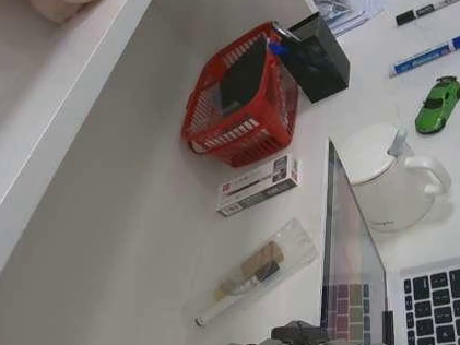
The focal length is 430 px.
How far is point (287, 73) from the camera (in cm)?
75.2
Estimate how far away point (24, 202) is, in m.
0.243
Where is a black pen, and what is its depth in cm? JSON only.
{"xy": [440, 0], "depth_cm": 69.9}
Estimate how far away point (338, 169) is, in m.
0.320
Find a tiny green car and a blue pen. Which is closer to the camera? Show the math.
Tiny green car: at (436, 104), depth ≈ 54.5 cm
Blue pen: at (436, 51), depth ≈ 62.3 cm
Compare the depths: 54.5 < 62.3
Closer: tiny green car
